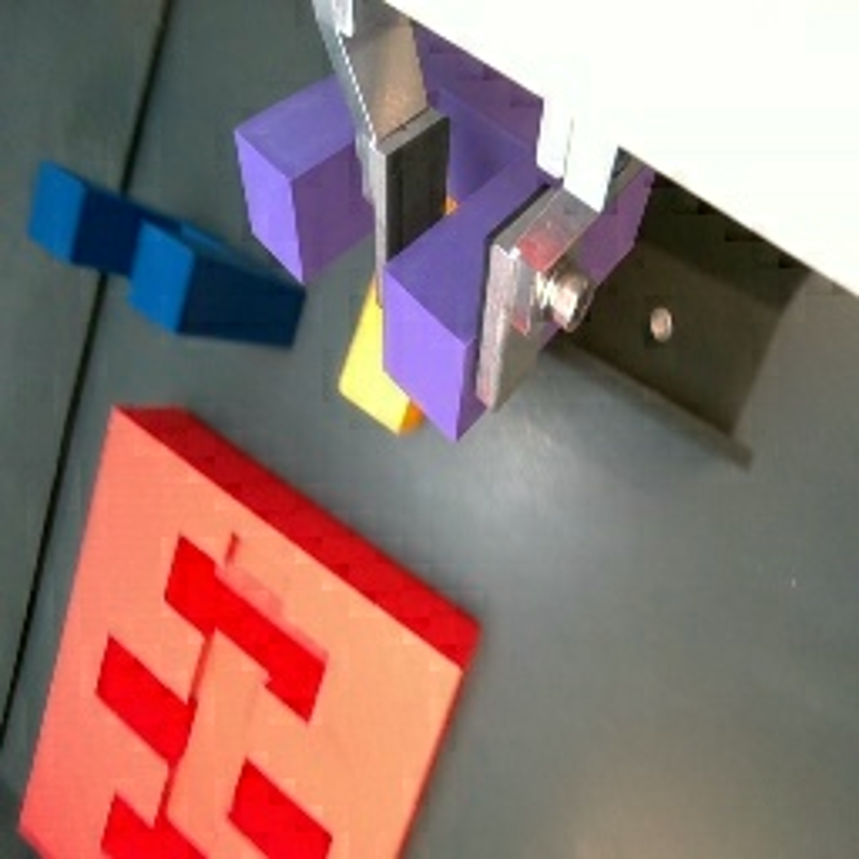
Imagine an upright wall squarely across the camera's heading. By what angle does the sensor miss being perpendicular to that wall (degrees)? 17
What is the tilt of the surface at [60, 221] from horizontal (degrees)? 2
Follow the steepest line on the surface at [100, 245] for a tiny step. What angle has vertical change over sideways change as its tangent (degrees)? 90
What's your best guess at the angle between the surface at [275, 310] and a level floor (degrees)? 90
